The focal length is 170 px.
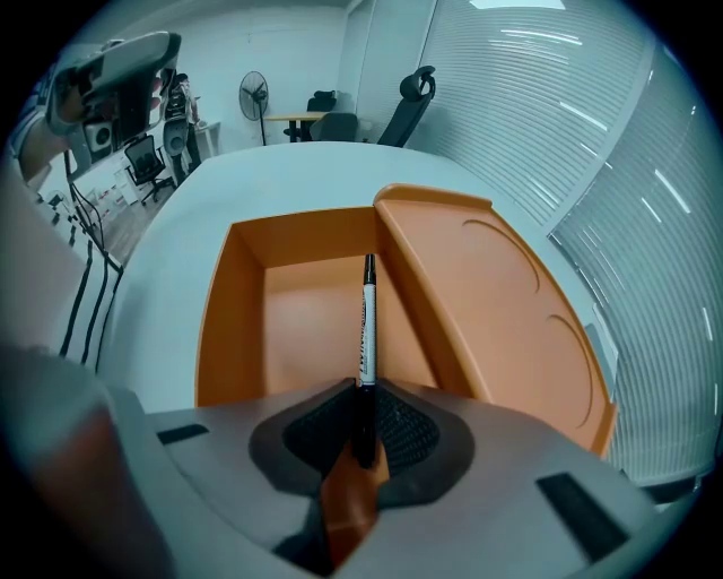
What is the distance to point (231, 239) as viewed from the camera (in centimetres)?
10.2

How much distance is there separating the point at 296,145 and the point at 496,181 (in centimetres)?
75.4

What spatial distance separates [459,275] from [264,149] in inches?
25.08

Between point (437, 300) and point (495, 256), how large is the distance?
0.076 meters

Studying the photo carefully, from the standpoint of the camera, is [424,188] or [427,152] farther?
[427,152]

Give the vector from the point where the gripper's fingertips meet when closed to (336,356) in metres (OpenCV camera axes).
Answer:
(-0.014, -0.005, 0.018)

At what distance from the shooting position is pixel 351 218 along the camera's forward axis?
0.133 m

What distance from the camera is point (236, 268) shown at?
108 millimetres

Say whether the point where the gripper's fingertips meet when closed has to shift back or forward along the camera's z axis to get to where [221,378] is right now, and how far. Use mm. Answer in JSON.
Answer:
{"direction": "back", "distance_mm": 35}

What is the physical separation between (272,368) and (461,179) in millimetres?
693

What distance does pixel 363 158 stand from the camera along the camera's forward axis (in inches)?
15.61

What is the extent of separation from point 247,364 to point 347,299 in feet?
0.308

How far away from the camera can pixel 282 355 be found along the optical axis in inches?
4.64

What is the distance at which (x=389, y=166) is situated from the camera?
0.387 m

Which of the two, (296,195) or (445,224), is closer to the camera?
(445,224)

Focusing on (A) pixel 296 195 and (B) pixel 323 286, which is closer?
(B) pixel 323 286

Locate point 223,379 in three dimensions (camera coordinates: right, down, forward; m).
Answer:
(-0.077, 0.047, 0.072)

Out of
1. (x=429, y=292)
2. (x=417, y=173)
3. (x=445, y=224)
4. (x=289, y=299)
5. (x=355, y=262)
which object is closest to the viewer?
(x=429, y=292)

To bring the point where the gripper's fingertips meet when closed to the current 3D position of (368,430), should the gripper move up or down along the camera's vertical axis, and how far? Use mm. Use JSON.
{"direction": "down", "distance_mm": 32}

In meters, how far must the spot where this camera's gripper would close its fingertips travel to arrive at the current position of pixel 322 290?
0.078

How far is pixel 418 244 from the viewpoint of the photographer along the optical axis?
0.102 m

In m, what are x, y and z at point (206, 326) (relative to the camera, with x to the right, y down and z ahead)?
(-0.081, 0.017, 0.069)

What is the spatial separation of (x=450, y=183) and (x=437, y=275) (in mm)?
479

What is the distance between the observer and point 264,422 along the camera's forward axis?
50 millimetres

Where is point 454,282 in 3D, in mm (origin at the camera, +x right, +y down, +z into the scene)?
(51, -6, 90)

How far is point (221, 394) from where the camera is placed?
68 millimetres

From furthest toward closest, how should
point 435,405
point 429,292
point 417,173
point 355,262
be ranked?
point 417,173, point 355,262, point 429,292, point 435,405
